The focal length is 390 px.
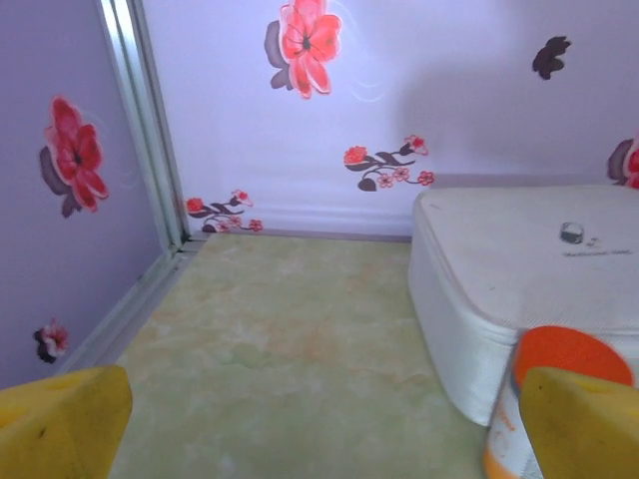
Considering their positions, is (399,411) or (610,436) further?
(399,411)

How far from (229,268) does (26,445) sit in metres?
0.413

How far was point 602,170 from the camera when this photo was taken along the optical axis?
0.462 meters

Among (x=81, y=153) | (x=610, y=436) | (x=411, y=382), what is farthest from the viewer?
(x=81, y=153)

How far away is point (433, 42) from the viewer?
426 mm

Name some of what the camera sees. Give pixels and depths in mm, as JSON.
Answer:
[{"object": "bottle", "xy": [559, 351], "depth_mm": 203}]

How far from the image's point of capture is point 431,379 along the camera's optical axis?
0.323 metres

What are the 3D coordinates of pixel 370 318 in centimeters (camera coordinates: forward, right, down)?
(38.9, 5.1, 7.9)

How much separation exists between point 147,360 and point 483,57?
1.508 ft

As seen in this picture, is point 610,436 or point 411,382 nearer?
point 610,436

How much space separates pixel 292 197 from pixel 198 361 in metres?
0.266

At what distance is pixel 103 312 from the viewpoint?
18.07 inches

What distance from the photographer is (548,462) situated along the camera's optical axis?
8.5 cm

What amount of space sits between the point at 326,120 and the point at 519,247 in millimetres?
272

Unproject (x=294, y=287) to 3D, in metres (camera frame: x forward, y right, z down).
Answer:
(0.436, -0.028, 0.054)

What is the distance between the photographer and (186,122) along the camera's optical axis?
51.3 cm

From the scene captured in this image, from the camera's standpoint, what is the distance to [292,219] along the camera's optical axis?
1.830ft

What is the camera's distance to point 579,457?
0.075 meters
